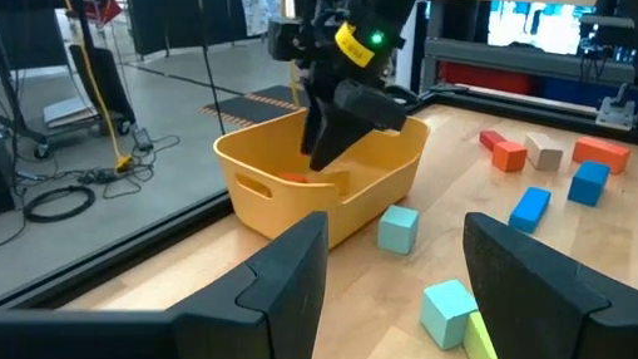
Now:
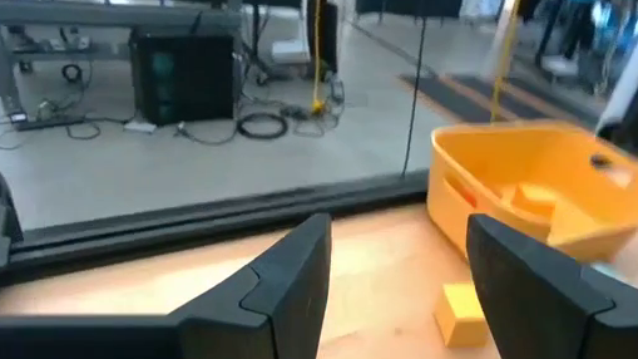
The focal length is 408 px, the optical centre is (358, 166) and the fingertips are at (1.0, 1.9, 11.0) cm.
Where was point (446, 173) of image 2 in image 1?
[237, 175]
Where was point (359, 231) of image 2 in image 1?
[184, 256]
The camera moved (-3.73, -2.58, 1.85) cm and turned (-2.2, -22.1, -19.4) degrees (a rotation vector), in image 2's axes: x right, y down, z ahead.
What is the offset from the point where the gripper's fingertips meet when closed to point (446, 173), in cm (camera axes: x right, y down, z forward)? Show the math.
Match in image 1: (237, 175)
Lens distortion: small
With the camera's turn undone = (237, 175) rotated by (2.2, 22.1, 19.4) degrees = (401, 146)
Disparity in x = 401 − 446 = -45 px
Pixels from centre = 401 − 358 = 43 px
Depth = (focal length × move right − pixels from centre × move ahead) ÷ disparity = (408 × (-3.73) − 43 × 1.85) ÷ (-45) = (-1521.84 − 79.55) ÷ (-45) = -1601.39 ÷ (-45) = 35.6 cm
Right of the camera = (x − centre x) × depth ÷ focal length = (446 − 358) × 35.6 ÷ 408 = 7.7 cm
Down from the camera = (y − centre y) × depth ÷ focal length = (173 − 166) × 35.6 ÷ 408 = 0.6 cm
Offset = (right, down, depth) − fingertips = (7.7, 0.6, 35.6) − (1.0, 1.9, 11.0) = (6.7, -1.3, 24.6) cm
Between the fingers? no
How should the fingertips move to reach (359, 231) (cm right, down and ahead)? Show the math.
Match in image 1: (184, 256)
Lens distortion: small
With the camera's turn undone = (184, 256) rotated by (2.2, 22.1, 19.4) degrees = (334, 201)
Disparity in y = 201 − 231 = -30 px
Pixels from centre = 201 − 166 = 35 px
Depth = (focal length × move down − pixels from centre × move ahead) ÷ disparity = (408 × (-2.58) − 35 × 1.85) ÷ (-30) = (-1052.64 − 64.75) ÷ (-30) = -1117.39 ÷ (-30) = 37.2 cm
Right of the camera = (x − centre x) × depth ÷ focal length = (359 − 358) × 37.2 ÷ 408 = 0.1 cm
Down from the camera = (y − centre y) × depth ÷ focal length = (231 − 166) × 37.2 ÷ 408 = 5.9 cm
Offset = (right, down, depth) − fingertips = (0.1, 5.9, 37.2) − (1.0, 1.9, 11.0) = (-0.9, 4.0, 26.2) cm
Between the fingers? no
